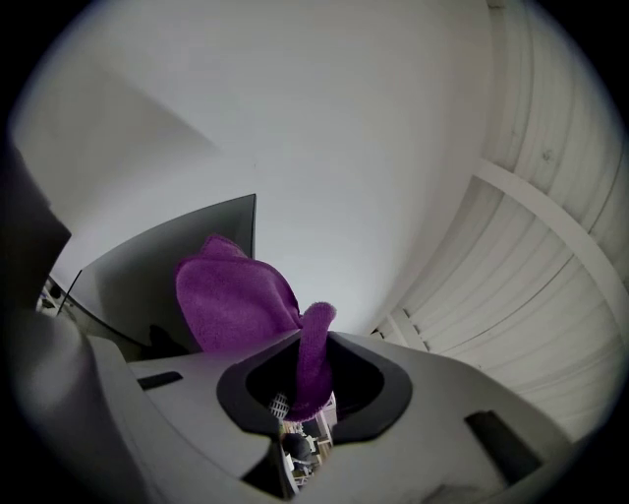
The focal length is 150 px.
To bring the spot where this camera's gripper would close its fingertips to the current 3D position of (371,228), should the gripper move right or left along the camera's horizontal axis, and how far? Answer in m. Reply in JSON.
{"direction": "right", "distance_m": 0.236}

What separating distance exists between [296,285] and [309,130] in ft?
2.01

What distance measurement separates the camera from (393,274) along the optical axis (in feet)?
3.06

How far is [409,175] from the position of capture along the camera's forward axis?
46.1 centimetres

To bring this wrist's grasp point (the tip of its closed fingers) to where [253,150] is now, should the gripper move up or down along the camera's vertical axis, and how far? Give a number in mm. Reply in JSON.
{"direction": "up", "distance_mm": 298}

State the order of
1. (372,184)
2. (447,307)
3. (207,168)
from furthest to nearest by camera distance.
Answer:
(447,307) > (372,184) > (207,168)

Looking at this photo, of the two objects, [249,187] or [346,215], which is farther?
[346,215]

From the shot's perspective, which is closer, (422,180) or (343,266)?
(422,180)

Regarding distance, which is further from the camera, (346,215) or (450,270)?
(450,270)

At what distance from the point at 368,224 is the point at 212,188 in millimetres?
540

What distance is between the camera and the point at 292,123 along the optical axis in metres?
0.28

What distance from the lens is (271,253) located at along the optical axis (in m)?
0.53

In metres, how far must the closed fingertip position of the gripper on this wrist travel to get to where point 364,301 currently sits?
1.10

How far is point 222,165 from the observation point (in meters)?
0.30

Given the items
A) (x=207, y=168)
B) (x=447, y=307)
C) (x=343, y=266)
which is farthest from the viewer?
(x=447, y=307)

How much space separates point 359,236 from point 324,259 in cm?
17.4

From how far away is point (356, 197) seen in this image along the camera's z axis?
46.9 cm

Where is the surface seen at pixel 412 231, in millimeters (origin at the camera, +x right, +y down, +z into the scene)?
(500, -107, 687)

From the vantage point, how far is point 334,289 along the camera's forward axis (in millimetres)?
830

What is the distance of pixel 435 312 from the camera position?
3.814ft

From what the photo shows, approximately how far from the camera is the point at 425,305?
130.0 cm

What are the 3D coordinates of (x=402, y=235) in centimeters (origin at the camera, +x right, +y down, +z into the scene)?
(43.7, -8.4, 68.5)

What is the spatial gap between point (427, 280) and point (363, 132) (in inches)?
56.68

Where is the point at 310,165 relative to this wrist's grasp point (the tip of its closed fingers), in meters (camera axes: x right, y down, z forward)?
(-0.008, -0.285, 0.259)

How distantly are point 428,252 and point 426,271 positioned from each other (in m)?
0.45

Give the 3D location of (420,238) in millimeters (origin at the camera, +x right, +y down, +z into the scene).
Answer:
(603, -79, 754)

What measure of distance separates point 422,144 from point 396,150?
0.399 feet
